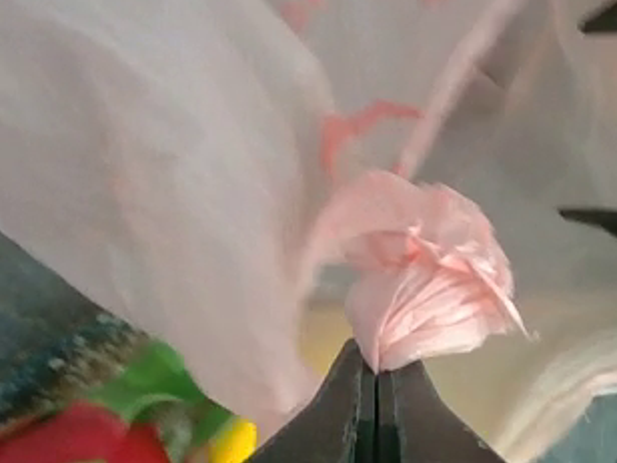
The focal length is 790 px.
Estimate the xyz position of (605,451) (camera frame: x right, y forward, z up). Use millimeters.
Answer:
(179, 452, -133)

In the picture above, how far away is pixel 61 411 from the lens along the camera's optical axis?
308mm

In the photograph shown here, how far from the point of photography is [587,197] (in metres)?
0.41

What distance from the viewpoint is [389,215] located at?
0.14m

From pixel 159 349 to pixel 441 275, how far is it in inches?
9.91

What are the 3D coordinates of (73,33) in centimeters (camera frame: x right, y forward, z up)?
(-6.1, 21.5, 5.2)

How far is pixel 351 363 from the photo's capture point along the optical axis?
12.9 cm

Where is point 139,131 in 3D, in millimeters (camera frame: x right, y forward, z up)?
(-43, 209, 26)

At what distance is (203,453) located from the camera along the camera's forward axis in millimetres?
326

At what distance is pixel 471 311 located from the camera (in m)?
0.13

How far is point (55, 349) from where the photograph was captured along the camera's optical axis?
13.24 inches

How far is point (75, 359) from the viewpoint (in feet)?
1.12

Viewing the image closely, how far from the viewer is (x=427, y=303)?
0.12 metres
